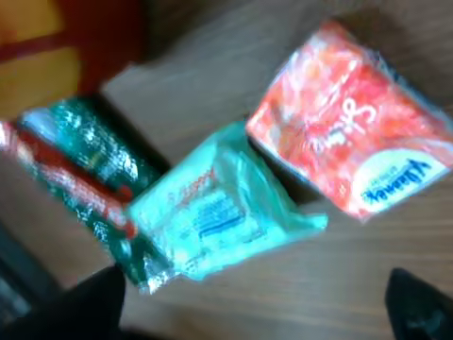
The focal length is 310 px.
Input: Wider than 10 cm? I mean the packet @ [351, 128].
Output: no
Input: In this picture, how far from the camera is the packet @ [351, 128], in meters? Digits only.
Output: 0.120
